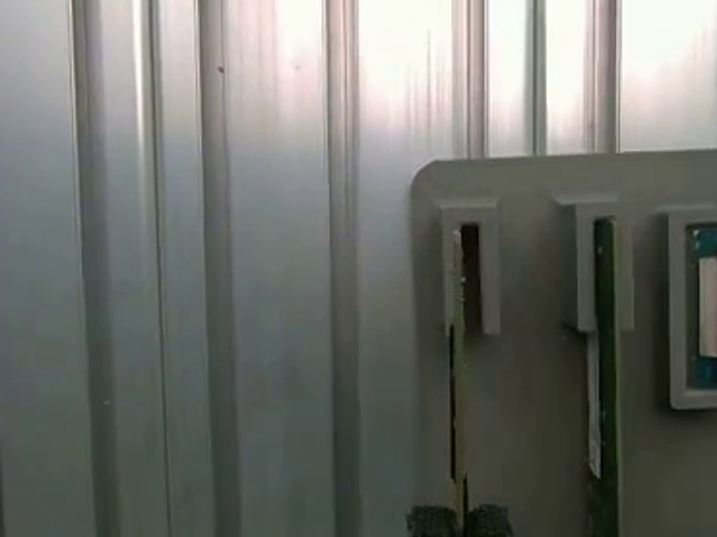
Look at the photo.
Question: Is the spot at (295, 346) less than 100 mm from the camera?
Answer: no

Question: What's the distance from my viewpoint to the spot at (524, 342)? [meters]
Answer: 0.222 m

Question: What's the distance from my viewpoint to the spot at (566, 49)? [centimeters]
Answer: 22.6 cm

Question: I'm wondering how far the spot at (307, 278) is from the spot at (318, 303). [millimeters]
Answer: 9 mm

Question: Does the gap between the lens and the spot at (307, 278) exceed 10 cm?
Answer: yes

